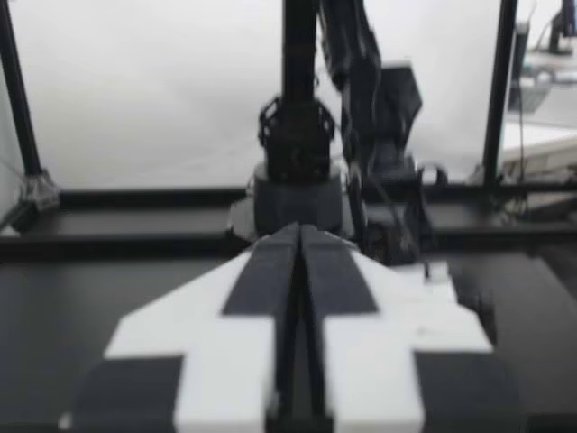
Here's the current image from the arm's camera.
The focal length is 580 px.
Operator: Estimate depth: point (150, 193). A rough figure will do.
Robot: 0.91m.
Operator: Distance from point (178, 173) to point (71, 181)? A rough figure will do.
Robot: 0.18m.
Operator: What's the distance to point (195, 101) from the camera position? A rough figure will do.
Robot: 0.94m.
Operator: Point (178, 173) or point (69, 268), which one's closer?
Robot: Point (69, 268).
